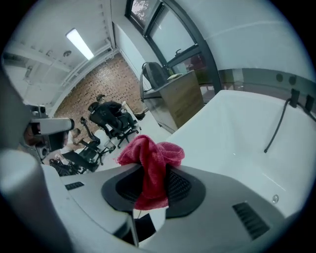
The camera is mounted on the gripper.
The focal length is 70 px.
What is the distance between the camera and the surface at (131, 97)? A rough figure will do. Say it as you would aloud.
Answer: seven feet
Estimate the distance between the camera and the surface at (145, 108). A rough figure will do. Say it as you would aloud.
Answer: eight feet
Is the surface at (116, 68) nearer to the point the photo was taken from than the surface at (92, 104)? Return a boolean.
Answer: false
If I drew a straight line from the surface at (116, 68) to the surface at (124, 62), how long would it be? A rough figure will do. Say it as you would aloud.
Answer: one foot
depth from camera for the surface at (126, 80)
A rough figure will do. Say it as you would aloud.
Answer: six feet
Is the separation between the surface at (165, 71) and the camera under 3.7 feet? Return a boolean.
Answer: true
